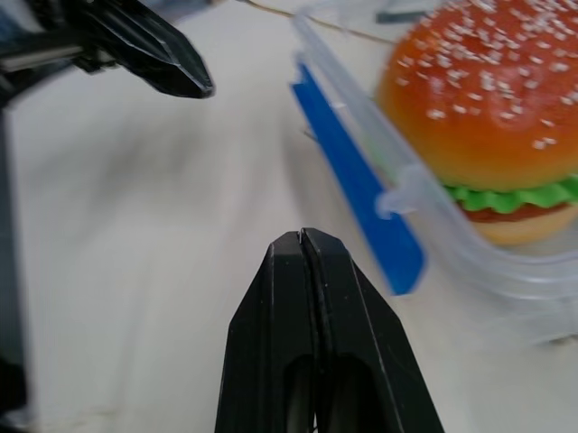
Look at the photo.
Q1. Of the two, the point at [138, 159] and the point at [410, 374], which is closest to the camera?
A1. The point at [410, 374].

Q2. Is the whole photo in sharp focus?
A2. No, much of the photo looks soft and blurry.

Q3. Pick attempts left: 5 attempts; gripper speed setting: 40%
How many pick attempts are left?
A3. 5 attempts

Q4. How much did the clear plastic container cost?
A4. I can't tell its price from the photo.

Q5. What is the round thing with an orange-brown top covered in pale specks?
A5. A toy-like burger

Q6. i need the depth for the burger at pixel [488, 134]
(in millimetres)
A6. Roughly 130 millimetres.

